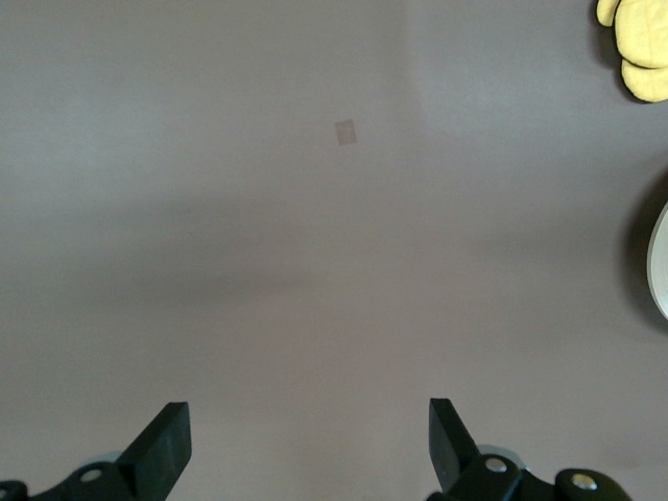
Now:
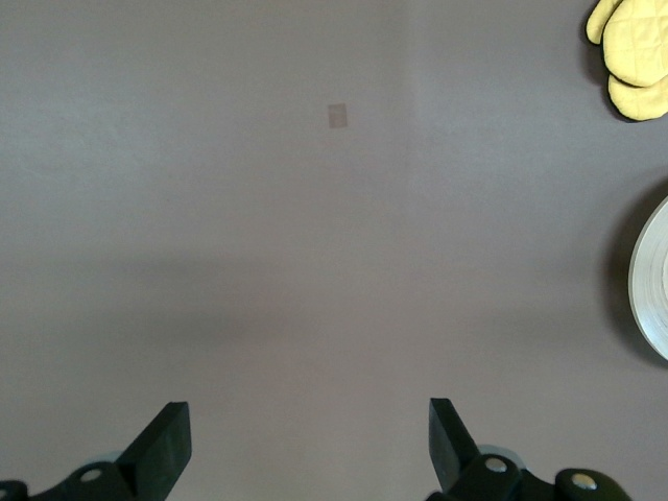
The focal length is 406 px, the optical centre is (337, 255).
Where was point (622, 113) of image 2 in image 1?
[637, 96]
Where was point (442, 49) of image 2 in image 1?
[445, 51]
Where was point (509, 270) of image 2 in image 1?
[527, 263]
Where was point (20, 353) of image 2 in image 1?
[78, 382]
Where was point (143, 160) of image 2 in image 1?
[161, 197]
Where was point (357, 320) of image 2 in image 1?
[384, 324]
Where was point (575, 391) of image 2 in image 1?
[597, 367]
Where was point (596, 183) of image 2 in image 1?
[611, 169]
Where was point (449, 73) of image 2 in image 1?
[454, 75]
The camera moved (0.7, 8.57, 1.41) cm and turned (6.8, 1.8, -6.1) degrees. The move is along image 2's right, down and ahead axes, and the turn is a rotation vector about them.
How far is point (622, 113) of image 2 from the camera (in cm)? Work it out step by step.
Same point in image 1: (637, 96)
Lens distortion: small
With the camera's turn undone = (637, 96) rotated by (-6.8, -1.8, 6.1) degrees = (620, 182)
Parallax in y = 182 - 113 = 69 px
Pixels from centre = 182 - 255 = -73 px
Depth = (focal length × move down - pixels from centre × move ahead) / parallax = (406 × 8.57 - (-73) × 1.41) / 69 = (3479.42 - (-102.93)) / 69 = 3582.35 / 69 = 51.9 cm
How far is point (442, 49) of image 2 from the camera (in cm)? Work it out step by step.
Same point in image 1: (445, 51)
Lens distortion: small
With the camera's turn undone = (445, 51) rotated by (-6.8, -1.8, 6.1) degrees = (444, 121)
Parallax in y = 121 - 49 = 72 px
Pixels from centre = 121 - 255 = -134 px
Depth = (focal length × move down - pixels from centre × move ahead) / parallax = (406 × 8.57 - (-134) × 1.41) / 72 = (3479.42 - (-188.94)) / 72 = 3668.36 / 72 = 50.9 cm
